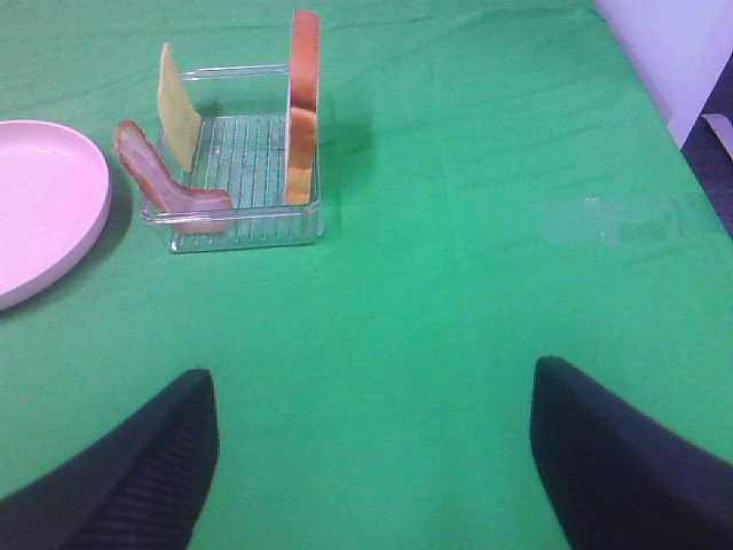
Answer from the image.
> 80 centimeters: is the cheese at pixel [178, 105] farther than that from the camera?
Nope
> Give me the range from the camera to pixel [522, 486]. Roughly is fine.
34 centimeters
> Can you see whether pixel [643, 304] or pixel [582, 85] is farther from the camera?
Pixel [582, 85]
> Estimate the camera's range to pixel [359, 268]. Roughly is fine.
44 centimeters
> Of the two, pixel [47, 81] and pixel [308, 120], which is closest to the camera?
Pixel [308, 120]
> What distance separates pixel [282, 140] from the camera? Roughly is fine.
54 centimeters
